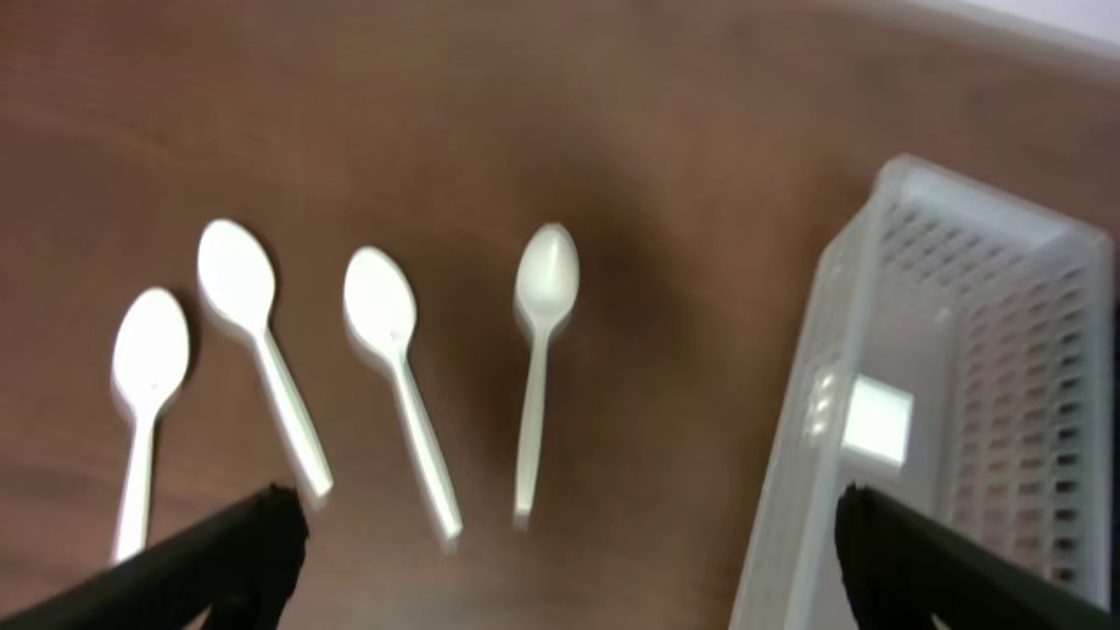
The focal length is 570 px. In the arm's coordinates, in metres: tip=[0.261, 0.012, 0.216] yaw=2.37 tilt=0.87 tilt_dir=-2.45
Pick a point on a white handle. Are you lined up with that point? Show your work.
White handle: at (298, 429)
Going straight down, the gripper lands at: (504, 546)
Offset right in the image ≈ -0.117 m
Offset up in the image ≈ 0.057 m
Image right, in the arm's axes = (cos(yaw), sin(yaw)) = (cos(2.37), sin(2.37)) = (-0.717, 0.697)
Image up, in the arm's axes = (-sin(yaw), cos(yaw)) = (-0.697, -0.717)
Move = offset right × image right + offset up × image up = -0.117 × (-0.717, 0.697) + 0.057 × (-0.697, -0.717) = (0.044, -0.122) m
Goal = tip + move = (0.261, 0.012) + (0.044, -0.122) = (0.305, -0.110) m
Distance to move = √(0.044² + (-0.122)²) = 0.130 m
Lined up (within 0.02 m)? 0.130 ≥ 0.02, so no
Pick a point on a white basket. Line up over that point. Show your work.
White basket: at (958, 314)
Going straight down, the gripper lands at: (504, 546)
Offset right in the image ≈ 0.291 m
Offset up in the image ≈ 0.146 m
Image right, in the arm's axes = (cos(yaw), sin(yaw)) = (cos(2.37), sin(2.37)) = (-0.717, 0.697)
Image up, in the arm's axes = (-sin(yaw), cos(yaw)) = (-0.697, -0.717)
Move = offset right × image right + offset up × image up = 0.291 × (-0.717, 0.697) + 0.146 × (-0.697, -0.717) = (-0.310, 0.098) m
Goal = tip + move = (0.261, 0.012) + (-0.310, 0.098) = (-0.049, 0.110) m
Distance to move = √((-0.310)² + 0.098²) = 0.325 m
Lined up already (within 0.02 m)? 0.325 ≥ 0.02, so no
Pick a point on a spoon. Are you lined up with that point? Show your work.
Spoon: at (235, 270)
Going straight down, the gripper lands at: (504, 546)
Offset right in the image ≈ -0.166 m
Offset up in the image ≈ 0.146 m
Image right, in the arm's axes = (cos(yaw), sin(yaw)) = (cos(2.37), sin(2.37)) = (-0.717, 0.697)
Image up, in the arm's axes = (-sin(yaw), cos(yaw)) = (-0.697, -0.717)
Move = offset right × image right + offset up × image up = -0.166 × (-0.717, 0.697) + 0.146 × (-0.697, -0.717) = (0.017, -0.220) m
Goal = tip + move = (0.261, 0.012) + (0.017, -0.220) = (0.278, -0.208) m
Distance to move = √(0.017² + (-0.220)²) = 0.221 m
Lined up (within 0.02 m)? 0.221 ≥ 0.02, so no
